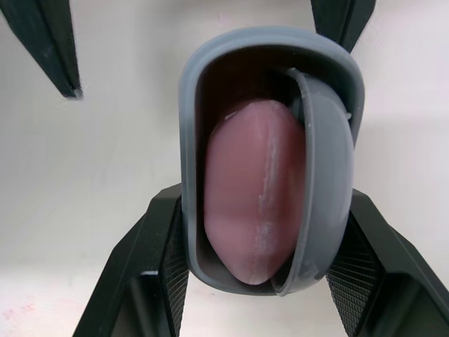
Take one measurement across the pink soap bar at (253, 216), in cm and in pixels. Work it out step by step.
True size ≈ 4.4 cm
Edge pixels: (250, 283), (259, 100)
Apparent size = √((259 - 250)² + (283 - 100)²) = 183 px
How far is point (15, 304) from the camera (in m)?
0.15
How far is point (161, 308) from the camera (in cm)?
6.1
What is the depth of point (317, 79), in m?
0.06
